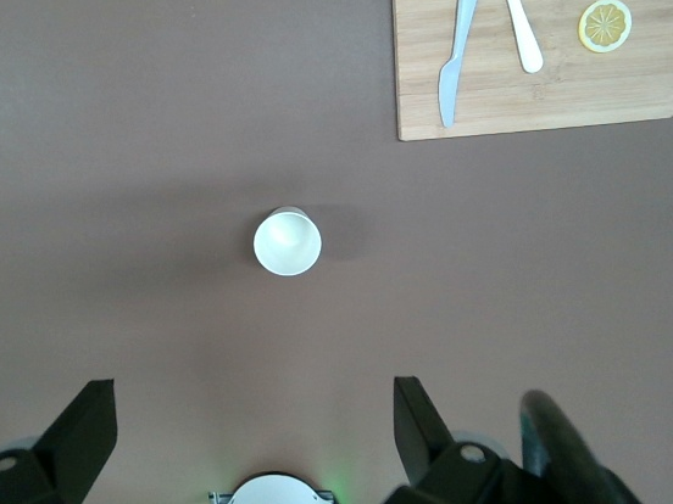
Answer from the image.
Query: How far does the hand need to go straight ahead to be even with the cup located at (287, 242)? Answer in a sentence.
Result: Depth-wise, along the approach, the cup located at (287, 242) lies in front of the fingers by 41.4 centimetres.
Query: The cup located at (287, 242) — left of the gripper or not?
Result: No
